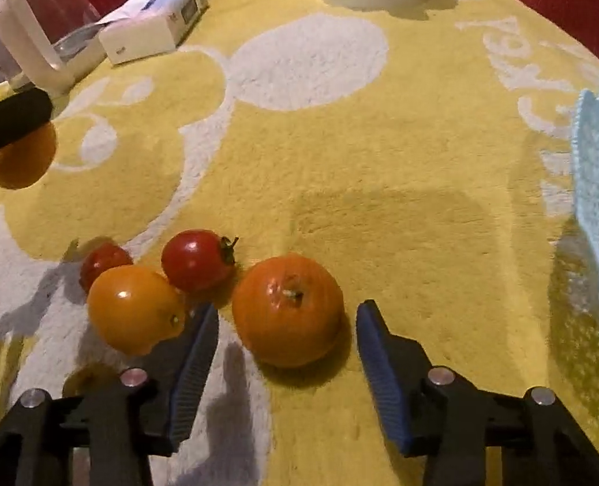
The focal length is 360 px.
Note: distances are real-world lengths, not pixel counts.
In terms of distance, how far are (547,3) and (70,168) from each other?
1067 millimetres

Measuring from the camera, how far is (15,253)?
0.653 ft

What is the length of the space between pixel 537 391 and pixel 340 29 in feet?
0.998

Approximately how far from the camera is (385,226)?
6.25 inches

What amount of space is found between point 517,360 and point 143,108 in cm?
29.8

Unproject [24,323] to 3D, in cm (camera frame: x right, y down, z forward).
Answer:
(-16.5, 5.2, 16.3)

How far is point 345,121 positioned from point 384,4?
0.194 metres

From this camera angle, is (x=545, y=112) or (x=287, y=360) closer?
(x=287, y=360)

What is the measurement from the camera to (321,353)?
11.8 cm

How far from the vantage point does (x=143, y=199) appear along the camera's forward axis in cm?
20.0

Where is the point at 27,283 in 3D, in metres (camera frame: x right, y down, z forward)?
(-0.176, 0.030, 0.181)

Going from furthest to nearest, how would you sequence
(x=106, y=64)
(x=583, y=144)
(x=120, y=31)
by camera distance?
1. (x=106, y=64)
2. (x=120, y=31)
3. (x=583, y=144)

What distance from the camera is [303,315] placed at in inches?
4.37

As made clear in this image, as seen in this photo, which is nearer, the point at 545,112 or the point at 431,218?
the point at 431,218

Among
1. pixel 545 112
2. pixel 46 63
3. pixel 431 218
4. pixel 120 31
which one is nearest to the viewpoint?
pixel 431 218

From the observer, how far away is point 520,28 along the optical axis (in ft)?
0.787

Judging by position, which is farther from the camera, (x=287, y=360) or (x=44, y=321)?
(x=44, y=321)

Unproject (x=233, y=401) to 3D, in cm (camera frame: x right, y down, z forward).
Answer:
(-2.5, 6.2, 12.7)

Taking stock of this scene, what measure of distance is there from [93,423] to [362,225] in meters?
0.133

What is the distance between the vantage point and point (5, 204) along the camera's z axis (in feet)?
0.776

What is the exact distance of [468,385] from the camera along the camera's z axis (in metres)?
0.075

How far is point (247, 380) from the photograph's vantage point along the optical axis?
0.131 metres

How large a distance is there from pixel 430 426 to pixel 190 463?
0.095 metres
